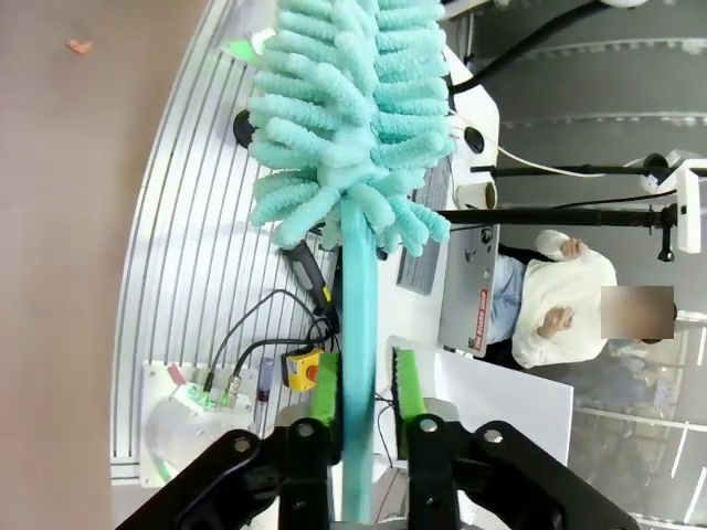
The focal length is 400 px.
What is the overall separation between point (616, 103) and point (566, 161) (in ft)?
1.746

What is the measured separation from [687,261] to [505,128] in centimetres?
146.4

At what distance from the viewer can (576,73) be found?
213.3cm

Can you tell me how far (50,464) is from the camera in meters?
0.365

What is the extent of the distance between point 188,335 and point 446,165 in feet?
2.621

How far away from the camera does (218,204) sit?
703mm

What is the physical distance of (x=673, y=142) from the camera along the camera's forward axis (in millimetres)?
1722

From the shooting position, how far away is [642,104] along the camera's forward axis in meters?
1.840

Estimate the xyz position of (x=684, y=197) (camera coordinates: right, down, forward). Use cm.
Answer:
(30.4, -6.8, 27.5)

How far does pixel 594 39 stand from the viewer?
2032 mm

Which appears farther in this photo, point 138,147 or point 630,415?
point 630,415

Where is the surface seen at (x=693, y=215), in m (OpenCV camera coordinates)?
(0.306, -0.050, 0.267)

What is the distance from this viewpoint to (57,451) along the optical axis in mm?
377

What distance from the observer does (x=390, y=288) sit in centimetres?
91.0

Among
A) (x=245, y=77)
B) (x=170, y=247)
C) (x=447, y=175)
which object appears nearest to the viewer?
(x=170, y=247)

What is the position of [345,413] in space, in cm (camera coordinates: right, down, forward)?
(-0.3, 4.8, 12.9)

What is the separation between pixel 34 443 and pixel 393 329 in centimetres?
76.1

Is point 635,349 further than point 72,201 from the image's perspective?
Yes

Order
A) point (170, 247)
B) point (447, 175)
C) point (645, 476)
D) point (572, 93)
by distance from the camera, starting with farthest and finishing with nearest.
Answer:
point (572, 93) > point (645, 476) > point (447, 175) > point (170, 247)

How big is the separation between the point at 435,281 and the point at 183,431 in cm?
72.0

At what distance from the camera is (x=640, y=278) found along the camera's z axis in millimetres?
1911

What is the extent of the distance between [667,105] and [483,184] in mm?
1794

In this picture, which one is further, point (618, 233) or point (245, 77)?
point (618, 233)
